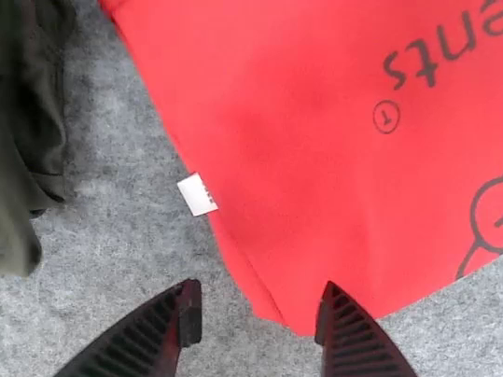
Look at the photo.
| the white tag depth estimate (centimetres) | 15 |
